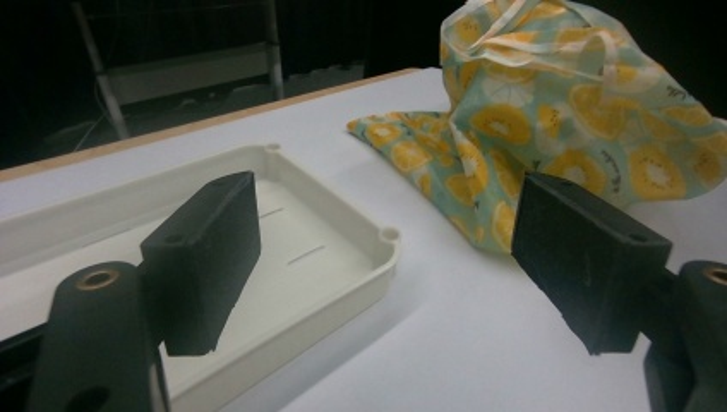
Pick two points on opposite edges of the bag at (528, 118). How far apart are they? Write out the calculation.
Physical span: about 20.0 cm
Opposite edges: (439, 35), (623, 207)
Apparent span = sqrt((623 - 439)^2 + (207 - 35)^2) = 252 px
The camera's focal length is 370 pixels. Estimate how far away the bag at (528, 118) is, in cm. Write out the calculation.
Distance = focal length * physical span / apparent span = 370 * 20.0 / 252 = 29.4 cm
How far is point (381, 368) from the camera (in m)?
0.229
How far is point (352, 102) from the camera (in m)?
0.569
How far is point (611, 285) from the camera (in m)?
0.074
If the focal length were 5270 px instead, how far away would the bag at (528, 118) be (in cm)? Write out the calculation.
Distance = focal length * physical span / apparent span = 5270 * 20.0 / 252 = 418.3 cm
